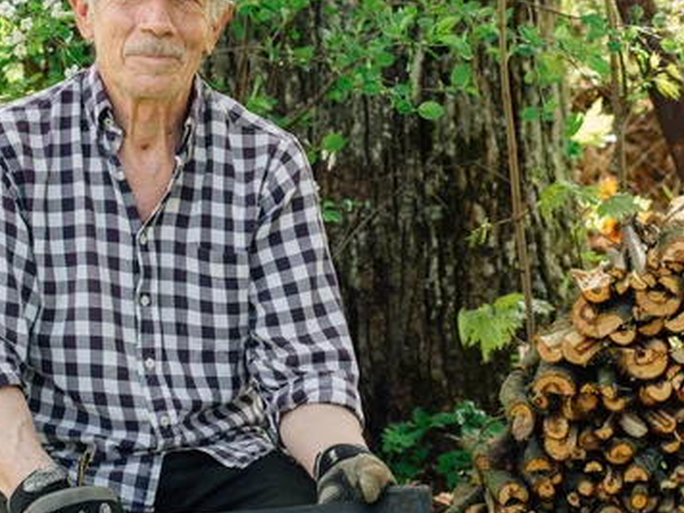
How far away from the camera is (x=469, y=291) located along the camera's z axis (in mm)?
3939

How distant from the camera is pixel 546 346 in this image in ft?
9.68

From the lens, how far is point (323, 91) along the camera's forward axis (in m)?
3.53

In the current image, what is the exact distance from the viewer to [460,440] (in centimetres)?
351

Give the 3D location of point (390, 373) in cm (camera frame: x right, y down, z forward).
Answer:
(14, 34, 394)

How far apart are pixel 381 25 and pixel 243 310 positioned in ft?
2.72

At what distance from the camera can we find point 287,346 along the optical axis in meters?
2.81

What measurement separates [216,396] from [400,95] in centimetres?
105

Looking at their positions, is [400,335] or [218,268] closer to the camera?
[218,268]

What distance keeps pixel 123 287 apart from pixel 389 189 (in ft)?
4.11

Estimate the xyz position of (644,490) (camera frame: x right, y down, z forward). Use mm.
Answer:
(660, 511, 2940)

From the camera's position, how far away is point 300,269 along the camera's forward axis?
2846mm

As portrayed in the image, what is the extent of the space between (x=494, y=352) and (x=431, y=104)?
949 mm

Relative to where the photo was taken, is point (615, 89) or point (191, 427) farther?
point (615, 89)

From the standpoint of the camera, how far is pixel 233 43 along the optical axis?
375 centimetres

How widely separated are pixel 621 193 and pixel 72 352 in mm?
1349

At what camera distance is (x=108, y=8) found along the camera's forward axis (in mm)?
2714

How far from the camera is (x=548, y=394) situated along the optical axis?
2963 mm

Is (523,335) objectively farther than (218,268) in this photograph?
Yes

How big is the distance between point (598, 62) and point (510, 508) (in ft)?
3.50

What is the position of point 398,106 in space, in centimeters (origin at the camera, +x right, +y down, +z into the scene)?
(14, -38, 341)
